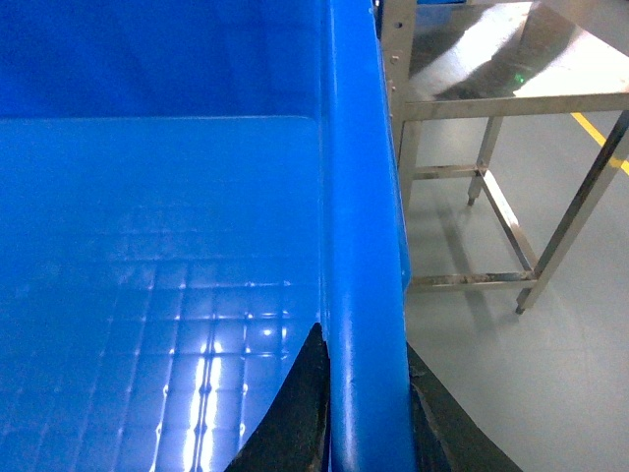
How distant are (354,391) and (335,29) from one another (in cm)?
11.5

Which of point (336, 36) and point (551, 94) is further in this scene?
point (551, 94)

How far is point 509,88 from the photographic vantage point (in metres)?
0.801

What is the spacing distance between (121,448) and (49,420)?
0.045 m

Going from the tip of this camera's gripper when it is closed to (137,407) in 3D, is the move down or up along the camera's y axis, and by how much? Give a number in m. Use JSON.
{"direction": "down", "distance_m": 0.069}

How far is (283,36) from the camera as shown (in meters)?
0.259

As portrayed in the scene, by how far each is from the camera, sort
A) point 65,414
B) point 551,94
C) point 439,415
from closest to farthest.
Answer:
point 439,415 → point 65,414 → point 551,94

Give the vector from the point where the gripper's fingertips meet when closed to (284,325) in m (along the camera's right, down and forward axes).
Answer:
(-0.032, 0.027, 0.141)

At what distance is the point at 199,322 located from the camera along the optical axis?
0.798ft

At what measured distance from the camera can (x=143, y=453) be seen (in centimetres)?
20.9

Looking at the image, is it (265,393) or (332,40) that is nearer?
(332,40)

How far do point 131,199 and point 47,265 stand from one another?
0.225 feet

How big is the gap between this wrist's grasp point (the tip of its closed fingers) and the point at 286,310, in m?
0.150

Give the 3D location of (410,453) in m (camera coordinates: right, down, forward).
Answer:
(0.016, 0.039, 0.073)

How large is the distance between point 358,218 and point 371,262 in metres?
0.012

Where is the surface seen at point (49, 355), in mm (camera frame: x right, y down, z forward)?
(-163, 66, 233)

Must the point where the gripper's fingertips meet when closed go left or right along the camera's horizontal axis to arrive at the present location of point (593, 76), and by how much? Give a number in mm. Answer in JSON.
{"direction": "right", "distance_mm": 561}

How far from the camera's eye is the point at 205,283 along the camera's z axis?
25.5cm

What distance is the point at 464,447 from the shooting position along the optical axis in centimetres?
6.3

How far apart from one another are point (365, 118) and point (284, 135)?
0.205 m

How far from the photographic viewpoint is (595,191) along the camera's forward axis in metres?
0.995

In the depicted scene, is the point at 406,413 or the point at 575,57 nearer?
the point at 406,413

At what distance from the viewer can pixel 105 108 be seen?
30.4 cm

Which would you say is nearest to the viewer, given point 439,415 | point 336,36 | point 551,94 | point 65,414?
point 439,415

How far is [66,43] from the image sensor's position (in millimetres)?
267

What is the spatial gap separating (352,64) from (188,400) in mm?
196

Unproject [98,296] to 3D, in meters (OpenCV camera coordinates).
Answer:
(-0.144, 0.033, 0.251)
